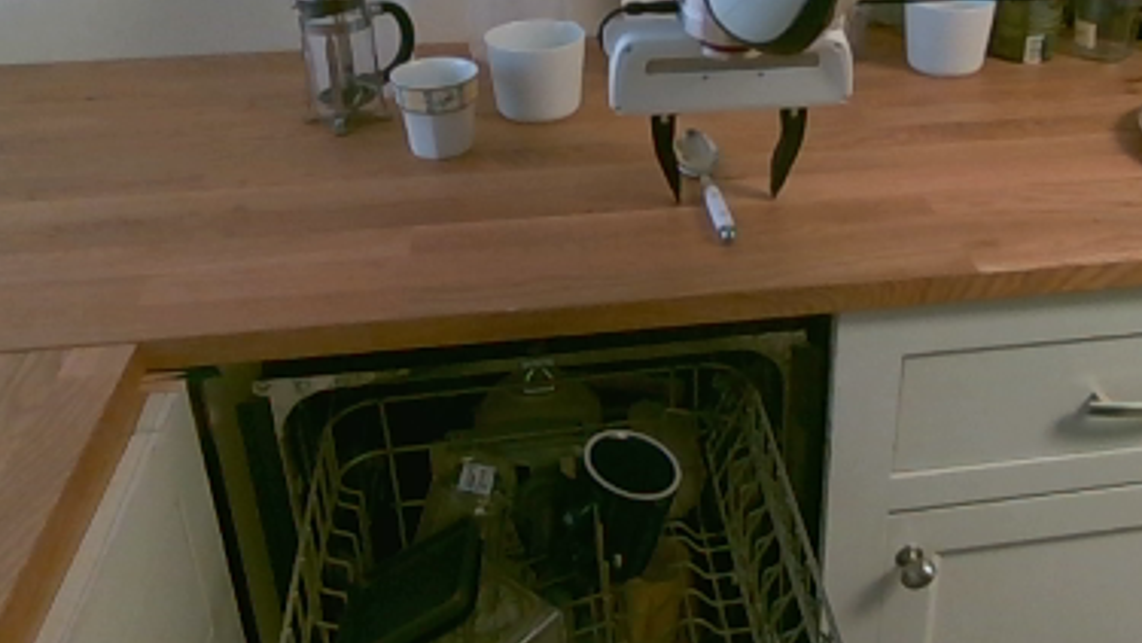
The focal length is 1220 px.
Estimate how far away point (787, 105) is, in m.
1.007
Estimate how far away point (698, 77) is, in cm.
98.5
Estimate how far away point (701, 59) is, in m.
0.978
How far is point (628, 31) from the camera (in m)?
0.965
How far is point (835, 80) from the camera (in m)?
0.995
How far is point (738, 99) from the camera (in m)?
0.999
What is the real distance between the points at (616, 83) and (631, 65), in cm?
2.1
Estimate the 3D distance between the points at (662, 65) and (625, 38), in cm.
3.9
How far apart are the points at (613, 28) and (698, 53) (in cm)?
7.0
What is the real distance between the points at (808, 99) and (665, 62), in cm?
12.3
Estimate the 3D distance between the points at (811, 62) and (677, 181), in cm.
16.0
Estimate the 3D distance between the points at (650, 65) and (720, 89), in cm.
6.1
